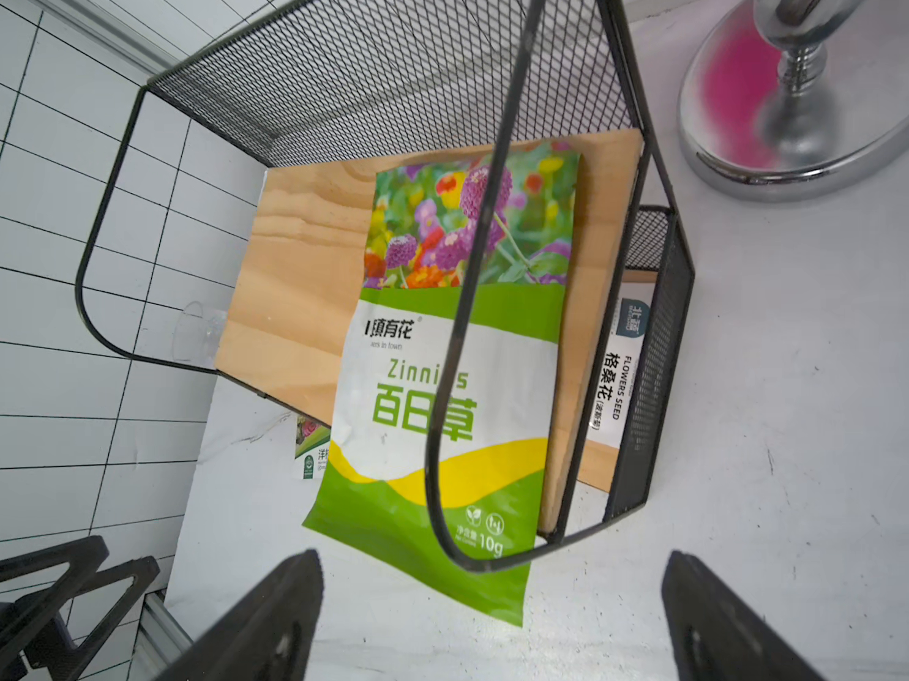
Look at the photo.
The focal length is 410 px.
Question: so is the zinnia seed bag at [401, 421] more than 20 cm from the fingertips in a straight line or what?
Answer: No

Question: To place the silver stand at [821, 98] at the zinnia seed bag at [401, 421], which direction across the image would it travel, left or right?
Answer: Left

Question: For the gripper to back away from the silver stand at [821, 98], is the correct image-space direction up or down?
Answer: Down

